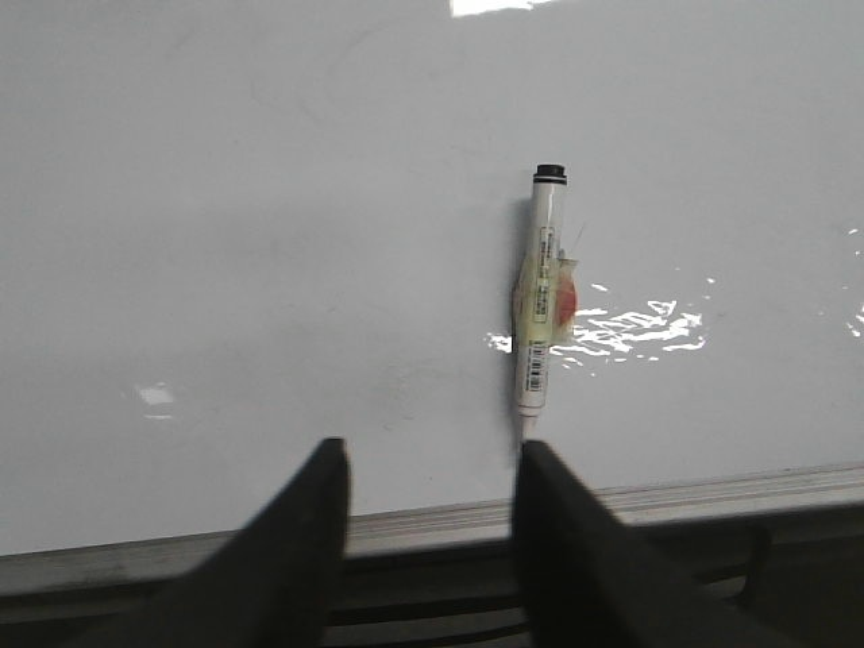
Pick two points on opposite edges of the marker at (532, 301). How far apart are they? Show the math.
Physical size ≈ 2.0 cm
Edges: (514, 300), (556, 303)
Apparent size = √((556 − 514)² + (303 − 300)²) = 42 px
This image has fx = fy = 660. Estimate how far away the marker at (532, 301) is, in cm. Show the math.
Distance from the camera = focal length × physical size ÷ apparent size = 660 × 2.0 ÷ 42 = 31.4 cm
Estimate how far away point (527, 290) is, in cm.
30.6
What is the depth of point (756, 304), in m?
0.326
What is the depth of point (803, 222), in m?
0.325
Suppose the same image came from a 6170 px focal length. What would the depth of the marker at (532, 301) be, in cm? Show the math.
Distance from the camera = focal length × physical size ÷ apparent size = 6170 × 2.0 ÷ 42 = 293.8 cm
